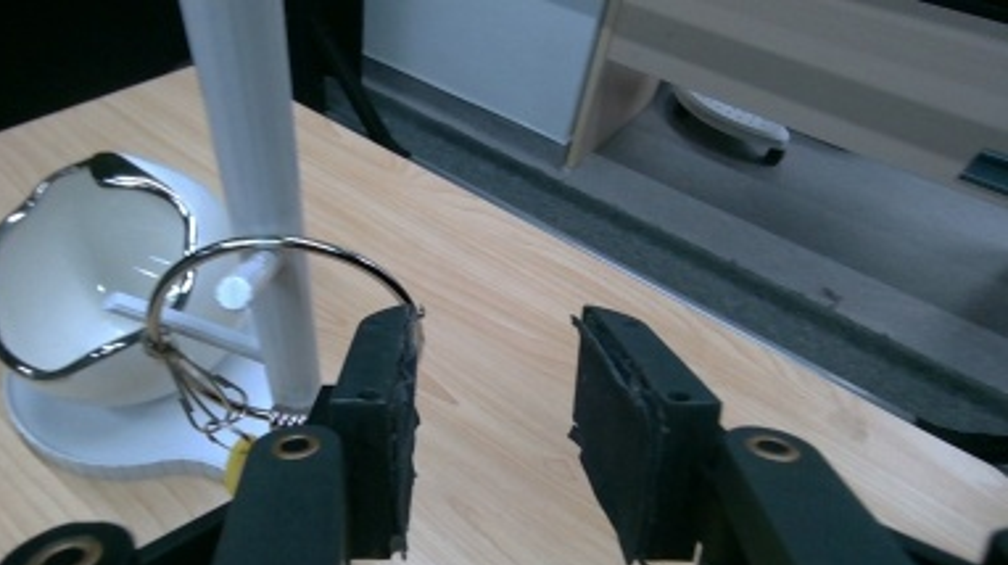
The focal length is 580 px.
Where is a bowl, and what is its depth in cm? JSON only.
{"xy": [117, 217], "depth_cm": 33.1}
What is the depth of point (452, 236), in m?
0.47
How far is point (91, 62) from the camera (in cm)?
119.4
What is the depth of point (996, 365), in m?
1.26
